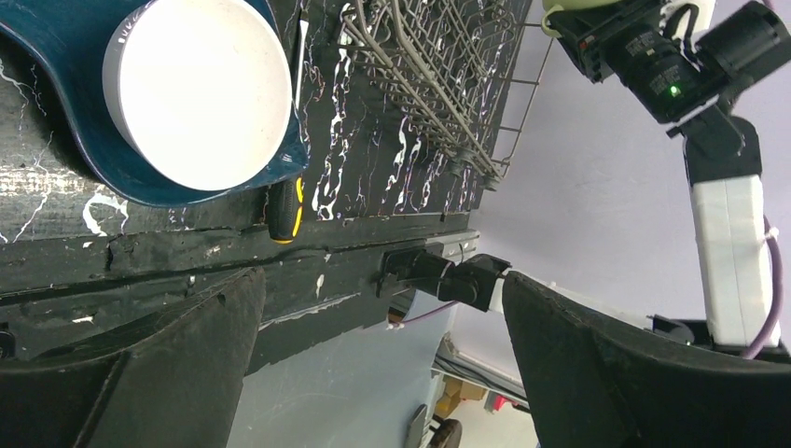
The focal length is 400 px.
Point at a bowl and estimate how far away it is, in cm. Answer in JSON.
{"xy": [196, 77], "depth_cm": 21.7}
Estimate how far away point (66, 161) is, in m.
0.229
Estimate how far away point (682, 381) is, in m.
0.058
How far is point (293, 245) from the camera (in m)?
0.423
